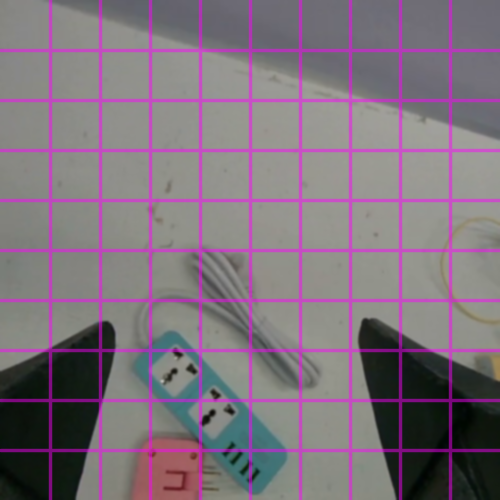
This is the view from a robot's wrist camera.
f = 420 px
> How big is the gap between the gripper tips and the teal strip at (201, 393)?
24.0 cm
